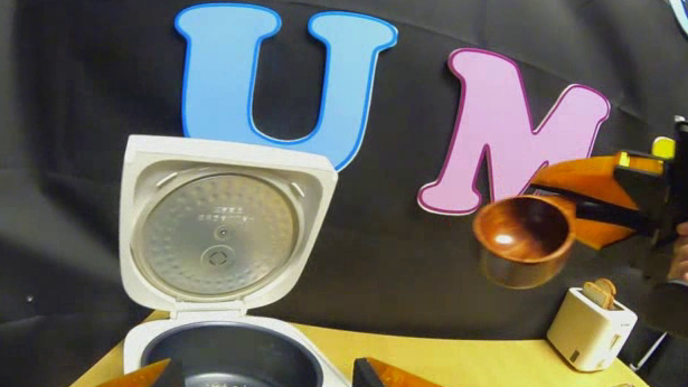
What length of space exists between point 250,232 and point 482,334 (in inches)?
25.69

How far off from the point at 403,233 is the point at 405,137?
18.7 cm

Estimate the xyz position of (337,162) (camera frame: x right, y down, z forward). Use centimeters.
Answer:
(-0.9, -5.3, 54.7)

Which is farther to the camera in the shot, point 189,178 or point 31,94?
point 31,94

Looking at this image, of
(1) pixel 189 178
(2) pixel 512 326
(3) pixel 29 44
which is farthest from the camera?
(2) pixel 512 326

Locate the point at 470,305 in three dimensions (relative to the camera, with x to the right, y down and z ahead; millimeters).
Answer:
(279, 263, 704)

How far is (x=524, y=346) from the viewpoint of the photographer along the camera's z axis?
757 mm

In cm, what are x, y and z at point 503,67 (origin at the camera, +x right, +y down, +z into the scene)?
(26.4, -22.4, 50.5)

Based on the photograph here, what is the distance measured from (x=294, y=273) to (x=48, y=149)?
0.524 m

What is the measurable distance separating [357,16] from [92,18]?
17.30 inches

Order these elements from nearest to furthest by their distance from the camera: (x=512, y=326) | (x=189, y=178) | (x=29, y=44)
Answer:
(x=189, y=178)
(x=29, y=44)
(x=512, y=326)

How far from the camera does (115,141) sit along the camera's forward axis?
511 mm

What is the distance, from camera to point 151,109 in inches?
19.62

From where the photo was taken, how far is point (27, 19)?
401 mm

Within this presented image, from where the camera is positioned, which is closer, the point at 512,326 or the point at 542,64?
the point at 542,64

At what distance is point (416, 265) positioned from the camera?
25.46 inches

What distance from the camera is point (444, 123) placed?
543 mm

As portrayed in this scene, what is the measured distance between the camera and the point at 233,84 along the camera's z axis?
0.495 metres

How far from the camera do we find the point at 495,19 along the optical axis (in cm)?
48.5

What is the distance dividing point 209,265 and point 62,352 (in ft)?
1.938

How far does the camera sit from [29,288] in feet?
1.663

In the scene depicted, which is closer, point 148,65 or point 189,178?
point 189,178

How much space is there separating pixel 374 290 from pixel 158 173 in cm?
48.6
